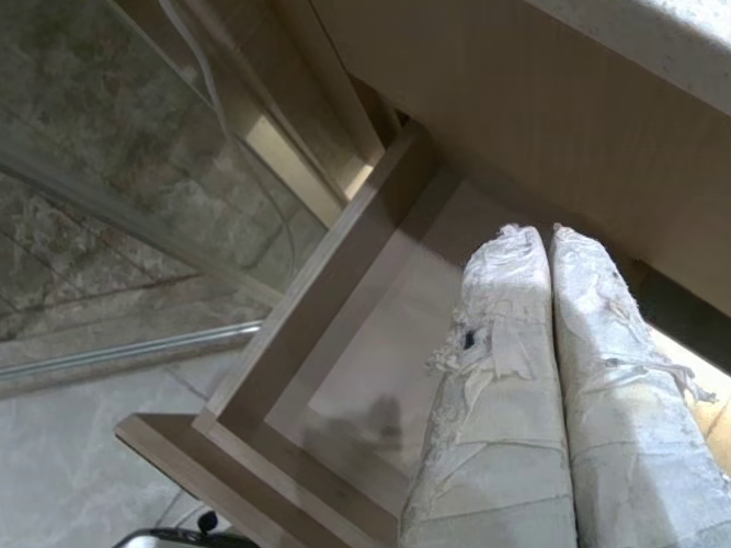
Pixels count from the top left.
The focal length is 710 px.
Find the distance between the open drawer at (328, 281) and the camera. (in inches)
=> About 29.1 in
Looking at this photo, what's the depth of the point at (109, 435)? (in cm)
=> About 111.6 cm
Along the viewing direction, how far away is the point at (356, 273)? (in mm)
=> About 788 mm
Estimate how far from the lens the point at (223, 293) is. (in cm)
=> About 110.0 cm
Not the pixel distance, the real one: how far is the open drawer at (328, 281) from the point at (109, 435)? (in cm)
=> About 55.5 cm
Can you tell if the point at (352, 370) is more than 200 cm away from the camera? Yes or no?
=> No
